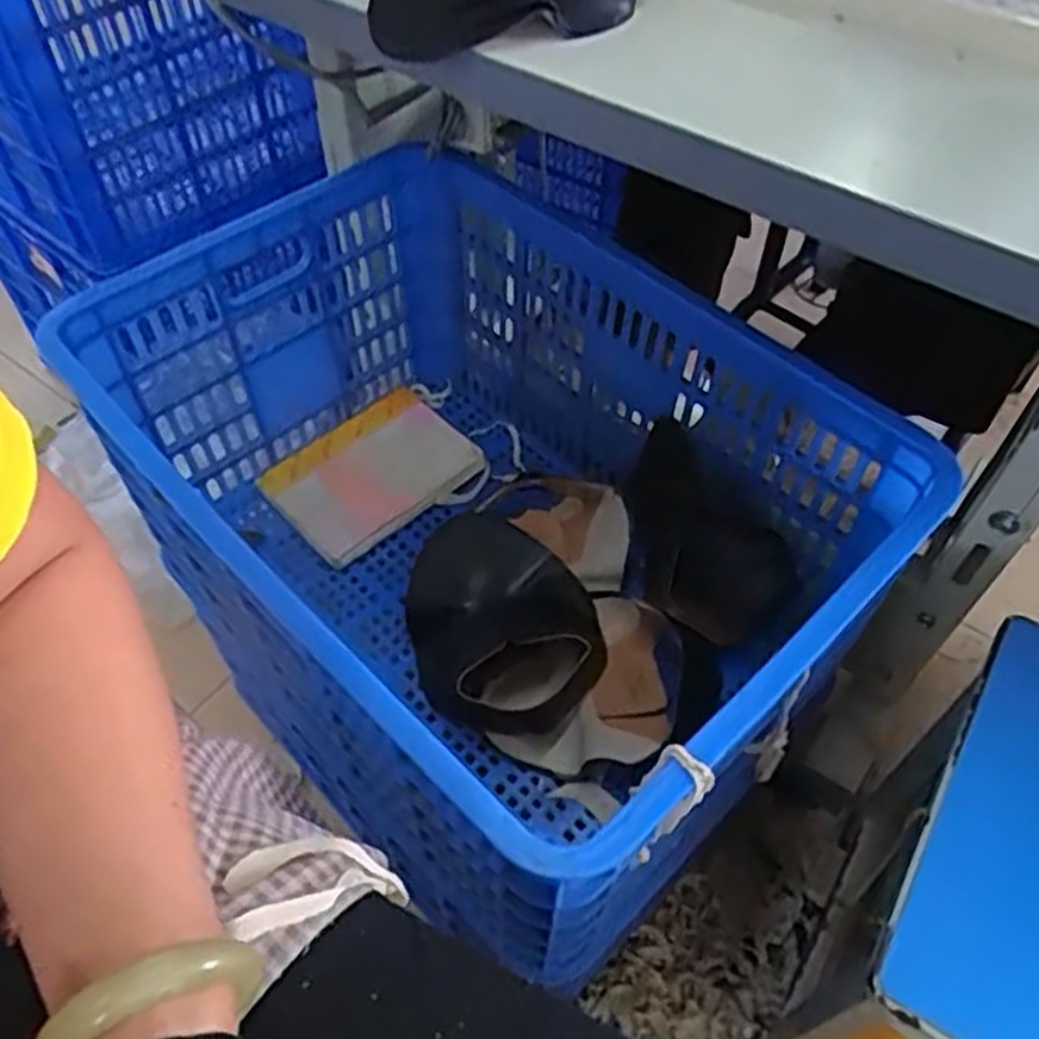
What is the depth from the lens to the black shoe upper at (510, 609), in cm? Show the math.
Edge pixels: (501, 513), (501, 734)
Physical span parallel to the image plane ≈ 20.6 cm
Span in the image = 734 − 513 = 221 px
Focal length ≈ 880 px
Depth = focal length × physical span ÷ span in the image = 880 × 20.6 ÷ 221 = 82.0 cm
